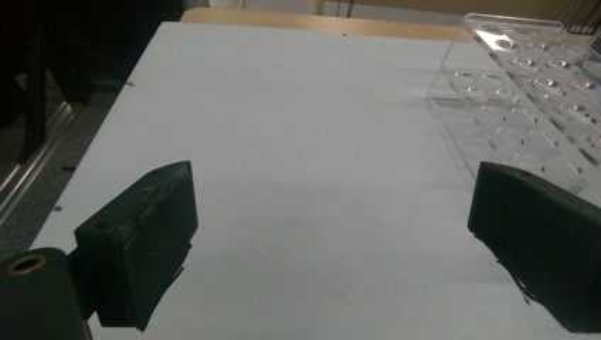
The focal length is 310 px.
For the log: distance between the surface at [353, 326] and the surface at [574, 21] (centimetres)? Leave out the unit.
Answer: 199.1
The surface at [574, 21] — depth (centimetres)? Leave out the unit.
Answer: 145.2
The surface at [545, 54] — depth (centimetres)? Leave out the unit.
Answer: 20.0
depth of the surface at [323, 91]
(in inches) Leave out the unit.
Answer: 10.6
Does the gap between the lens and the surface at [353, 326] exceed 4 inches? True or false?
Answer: true
